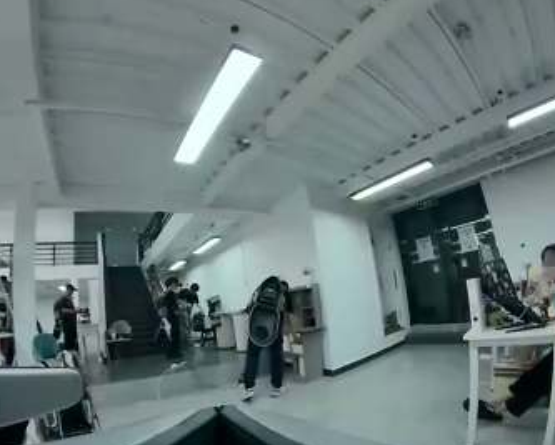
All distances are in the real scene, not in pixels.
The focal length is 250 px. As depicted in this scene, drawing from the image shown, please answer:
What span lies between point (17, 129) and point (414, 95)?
3818 millimetres

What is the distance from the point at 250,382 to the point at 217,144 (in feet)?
9.054

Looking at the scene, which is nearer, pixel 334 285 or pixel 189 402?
pixel 189 402

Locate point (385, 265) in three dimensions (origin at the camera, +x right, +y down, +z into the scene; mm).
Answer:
(2174, 788, 4989)

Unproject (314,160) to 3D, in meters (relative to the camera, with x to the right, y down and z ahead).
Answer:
(0.499, -0.831, 3.538)

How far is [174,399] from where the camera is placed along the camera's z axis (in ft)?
7.895

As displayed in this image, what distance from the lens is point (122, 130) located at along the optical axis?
219.3 centimetres

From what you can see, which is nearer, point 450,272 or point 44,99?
point 44,99

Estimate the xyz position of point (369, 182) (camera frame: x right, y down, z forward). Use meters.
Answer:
(1.414, -0.637, 4.027)

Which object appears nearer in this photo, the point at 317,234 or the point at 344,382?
the point at 344,382

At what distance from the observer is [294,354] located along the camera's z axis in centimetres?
321.4

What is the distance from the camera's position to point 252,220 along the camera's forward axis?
4.784 meters

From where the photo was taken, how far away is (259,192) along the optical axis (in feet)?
13.623

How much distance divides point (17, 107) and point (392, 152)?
4.245m

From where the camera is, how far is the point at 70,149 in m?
2.134

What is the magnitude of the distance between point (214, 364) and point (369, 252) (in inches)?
125.00

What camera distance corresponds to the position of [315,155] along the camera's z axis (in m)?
3.429

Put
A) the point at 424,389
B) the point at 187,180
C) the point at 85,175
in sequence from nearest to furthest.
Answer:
the point at 424,389
the point at 85,175
the point at 187,180

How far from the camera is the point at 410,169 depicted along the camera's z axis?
3140 millimetres

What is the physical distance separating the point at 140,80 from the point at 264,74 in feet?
3.209

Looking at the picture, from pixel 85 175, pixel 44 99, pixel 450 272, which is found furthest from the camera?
pixel 450 272

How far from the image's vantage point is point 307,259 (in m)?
3.719

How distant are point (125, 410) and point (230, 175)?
311.2 centimetres
